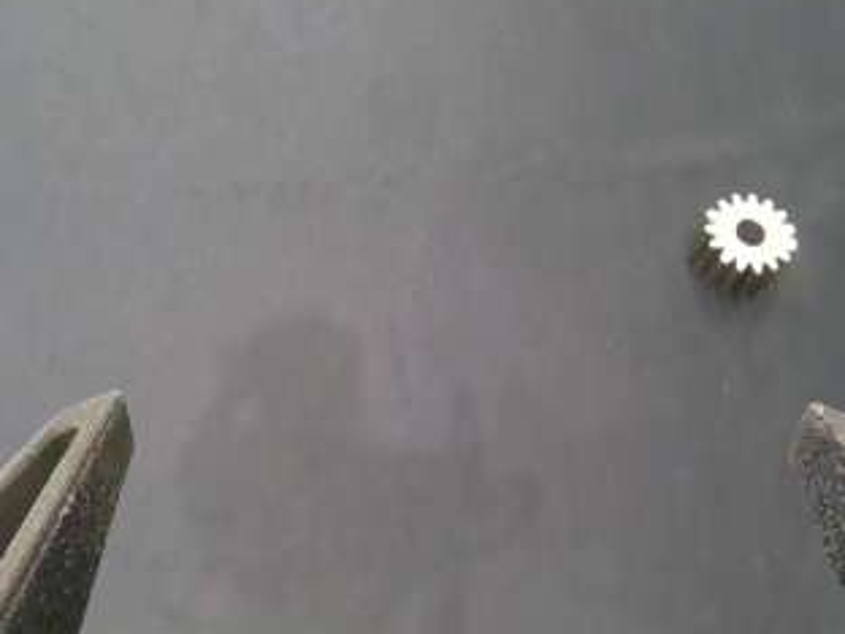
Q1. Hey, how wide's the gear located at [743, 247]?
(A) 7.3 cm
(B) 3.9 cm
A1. (B)

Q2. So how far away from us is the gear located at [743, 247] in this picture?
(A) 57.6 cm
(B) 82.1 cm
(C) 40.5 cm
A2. (C)

